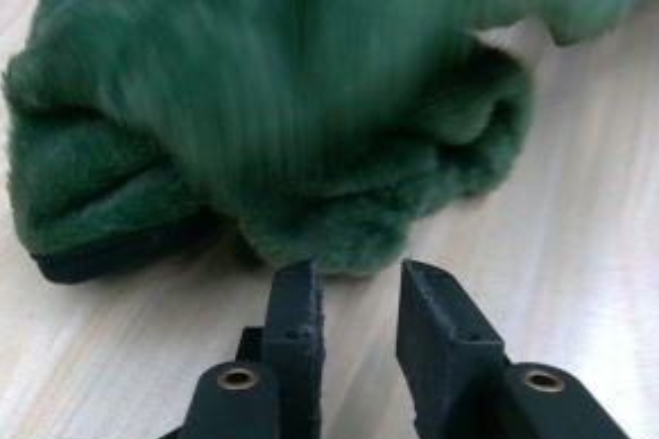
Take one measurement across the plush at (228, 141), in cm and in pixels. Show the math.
Physical span ≈ 14.6 cm
Edges: (10, 141), (521, 141)
Apparent span = 521 - 10 = 511 px
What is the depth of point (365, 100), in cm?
11.8
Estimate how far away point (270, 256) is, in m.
0.140
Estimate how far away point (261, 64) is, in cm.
10.6
